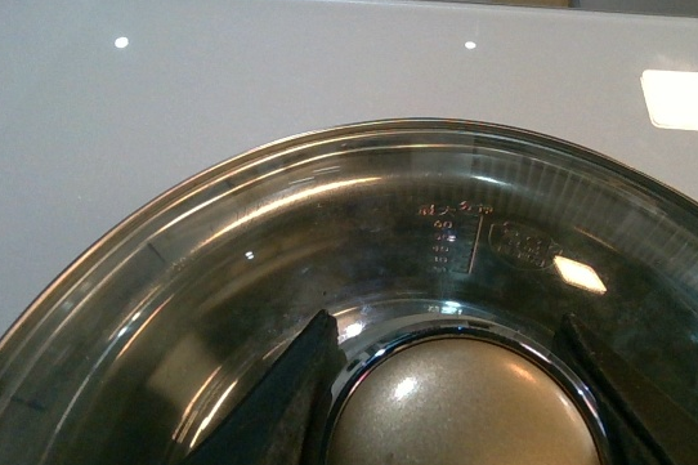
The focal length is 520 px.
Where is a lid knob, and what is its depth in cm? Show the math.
Position in the image: (468, 441)
Edges: (334, 431), (595, 431)
Size in the image = 595 − 334 = 261 px
True size ≈ 4.0 cm
Depth = focal length × true size / size in the image = 520 × 4.0 / 261 = 8.0 cm
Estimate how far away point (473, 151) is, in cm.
18.0
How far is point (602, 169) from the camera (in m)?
0.173
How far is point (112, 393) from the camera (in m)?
0.148
